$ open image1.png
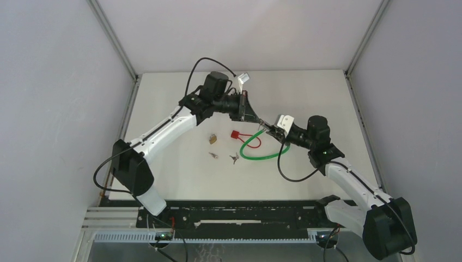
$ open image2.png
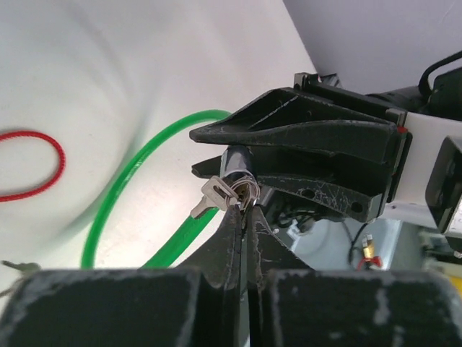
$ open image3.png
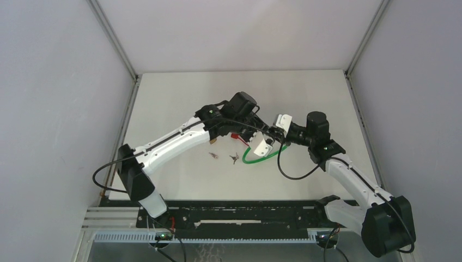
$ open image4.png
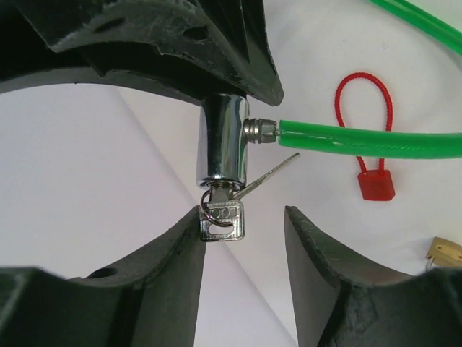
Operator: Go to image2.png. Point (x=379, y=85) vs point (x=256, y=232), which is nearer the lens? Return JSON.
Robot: {"value": "point (x=256, y=232)"}
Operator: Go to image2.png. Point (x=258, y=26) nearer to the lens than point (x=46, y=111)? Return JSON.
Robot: {"value": false}
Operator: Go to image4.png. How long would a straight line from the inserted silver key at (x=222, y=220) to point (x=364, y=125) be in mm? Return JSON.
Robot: {"value_mm": 258}
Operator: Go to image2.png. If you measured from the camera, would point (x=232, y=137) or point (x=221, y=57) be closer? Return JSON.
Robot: {"value": "point (x=232, y=137)"}
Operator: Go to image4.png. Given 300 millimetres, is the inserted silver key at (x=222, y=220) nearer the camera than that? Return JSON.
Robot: {"value": true}
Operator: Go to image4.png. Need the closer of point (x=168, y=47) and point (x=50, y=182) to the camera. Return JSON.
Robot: {"value": "point (x=168, y=47)"}
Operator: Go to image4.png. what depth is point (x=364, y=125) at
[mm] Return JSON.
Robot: {"value_mm": 326}
